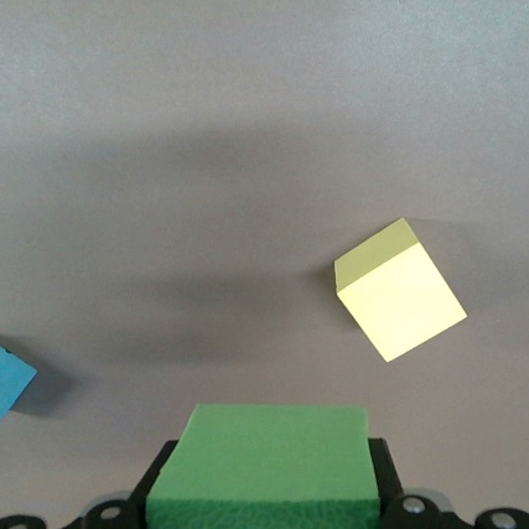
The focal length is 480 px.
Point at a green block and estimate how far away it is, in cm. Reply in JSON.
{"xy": [264, 491], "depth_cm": 11.7}
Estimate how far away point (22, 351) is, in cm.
40.5
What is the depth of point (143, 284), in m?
0.37
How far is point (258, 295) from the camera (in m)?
0.37
